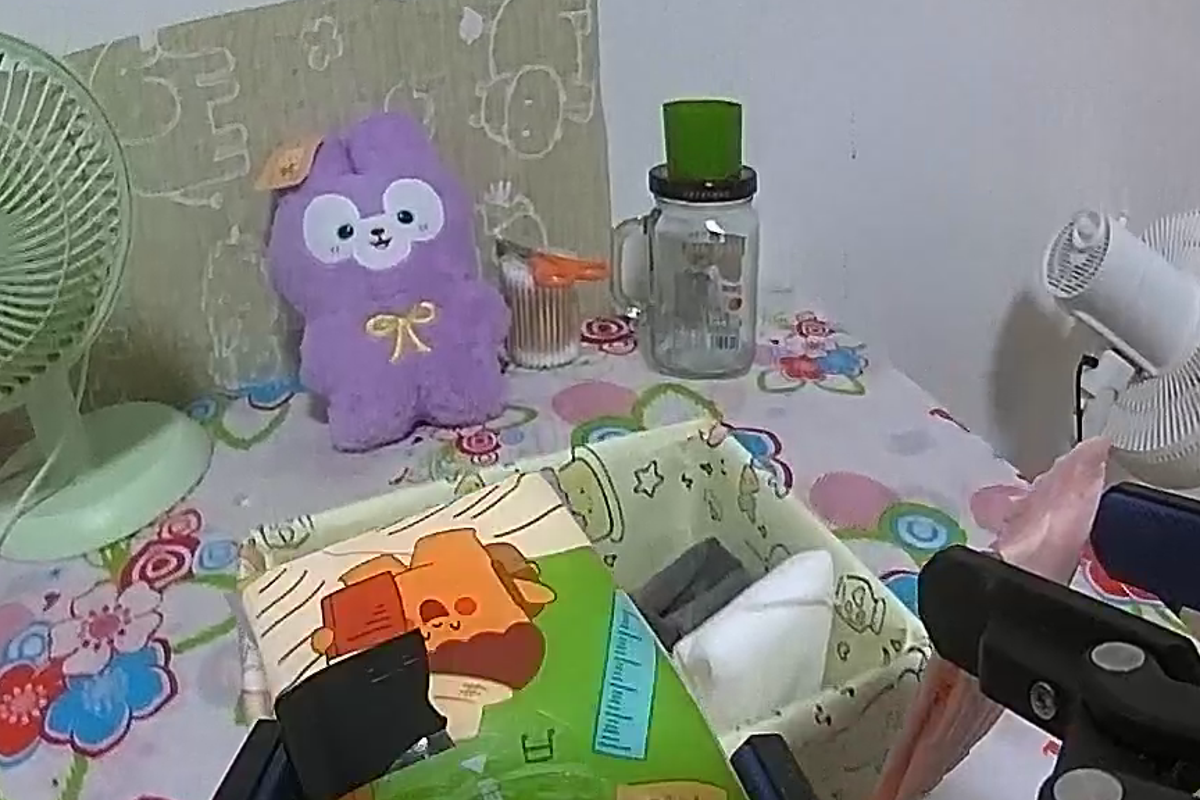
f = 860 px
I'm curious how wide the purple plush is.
12.2 centimeters, roughly.
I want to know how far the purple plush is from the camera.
Roughly 50.9 centimeters from the viewpoint.
